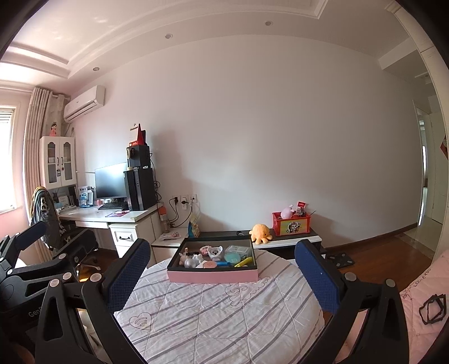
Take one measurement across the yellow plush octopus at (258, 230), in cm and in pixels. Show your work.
Real size ≈ 16.7 cm
Opposite edges: (256, 224), (263, 243)
Size in the image = √((263 - 256)² + (243 - 224)²) = 20 px
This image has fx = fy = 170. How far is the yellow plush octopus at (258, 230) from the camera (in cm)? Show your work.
Depth = focal length · real size / size in the image = 170 · 16.7 / 20 = 141.9 cm
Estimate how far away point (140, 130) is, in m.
1.427
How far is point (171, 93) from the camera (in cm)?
157.7
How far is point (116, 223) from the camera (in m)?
1.231
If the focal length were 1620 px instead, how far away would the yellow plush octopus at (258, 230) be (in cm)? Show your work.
Depth = focal length · real size / size in the image = 1620 · 16.7 / 20 = 1352.7 cm
